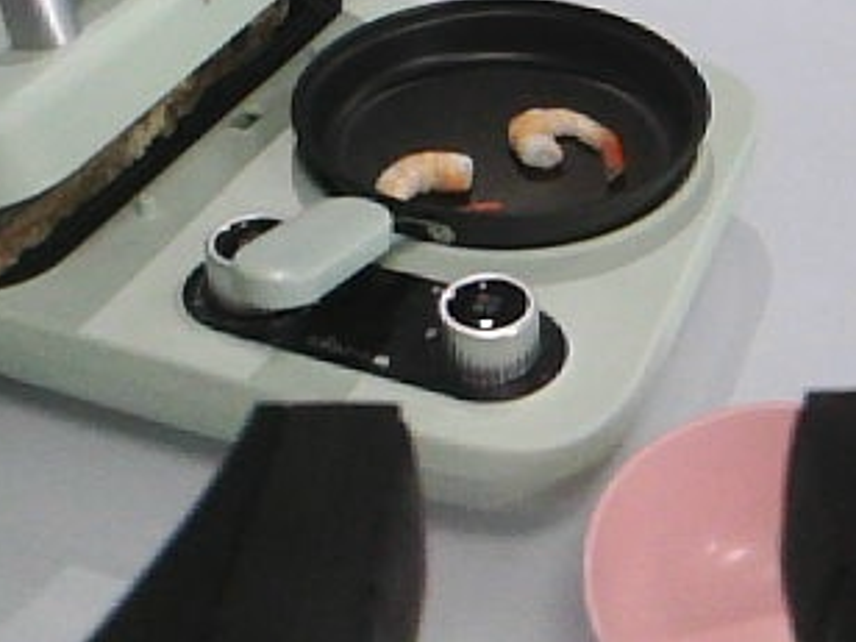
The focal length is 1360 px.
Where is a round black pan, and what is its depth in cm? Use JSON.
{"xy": [426, 79], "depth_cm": 58.5}
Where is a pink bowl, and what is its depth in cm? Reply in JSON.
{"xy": [685, 607], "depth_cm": 38.6}
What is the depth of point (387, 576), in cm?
8.9
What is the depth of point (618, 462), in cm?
47.9
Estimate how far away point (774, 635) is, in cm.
40.1
